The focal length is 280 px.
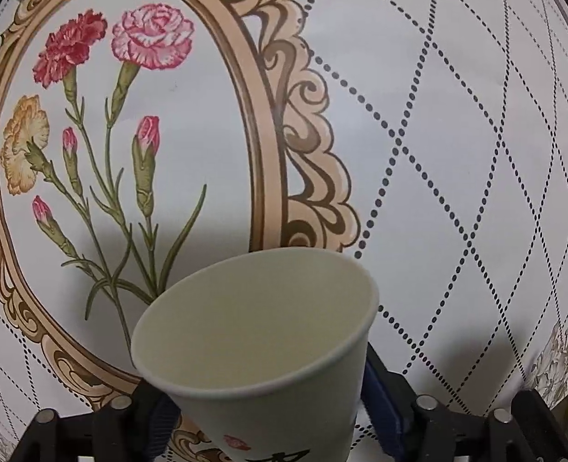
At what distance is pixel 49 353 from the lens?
0.443ft

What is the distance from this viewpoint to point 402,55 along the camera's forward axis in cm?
15.8

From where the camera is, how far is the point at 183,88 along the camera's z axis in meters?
0.141

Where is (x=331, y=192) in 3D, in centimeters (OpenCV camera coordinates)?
(2.7, -2.2, 15.8)

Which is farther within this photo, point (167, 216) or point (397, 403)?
point (167, 216)

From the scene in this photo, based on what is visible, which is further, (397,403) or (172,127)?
(172,127)

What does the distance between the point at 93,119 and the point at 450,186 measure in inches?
9.19

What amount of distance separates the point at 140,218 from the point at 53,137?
87mm

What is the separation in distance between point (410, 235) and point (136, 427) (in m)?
0.176

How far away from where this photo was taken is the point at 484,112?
173 mm

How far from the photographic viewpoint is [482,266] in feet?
0.600

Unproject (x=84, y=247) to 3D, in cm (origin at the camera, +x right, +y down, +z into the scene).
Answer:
(-11.8, 0.6, 13.7)

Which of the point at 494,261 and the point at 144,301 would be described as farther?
the point at 494,261

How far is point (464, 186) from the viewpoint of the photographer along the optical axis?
0.174 meters

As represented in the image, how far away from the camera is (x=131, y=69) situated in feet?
0.437

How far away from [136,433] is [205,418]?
2.5cm

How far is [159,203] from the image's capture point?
14.4 cm
